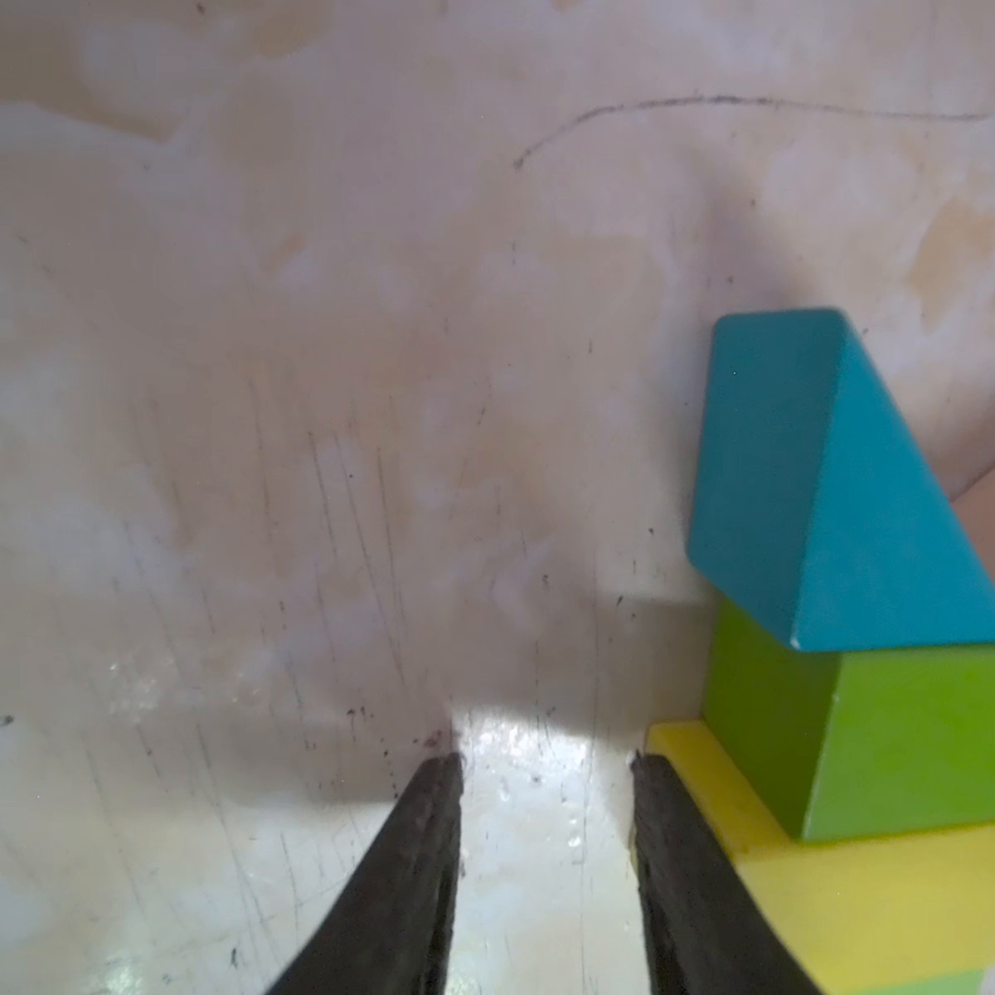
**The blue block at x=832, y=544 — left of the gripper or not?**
no

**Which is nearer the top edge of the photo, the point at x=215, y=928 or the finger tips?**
The finger tips are closer to the top edge than the point at x=215, y=928.

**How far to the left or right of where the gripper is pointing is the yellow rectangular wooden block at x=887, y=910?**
Maybe 2.2 in right.

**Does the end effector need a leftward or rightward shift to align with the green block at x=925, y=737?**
Going by the photo, right.

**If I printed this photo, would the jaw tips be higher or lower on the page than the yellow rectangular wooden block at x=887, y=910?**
In the photo, the jaw tips appear higher than the yellow rectangular wooden block at x=887, y=910.

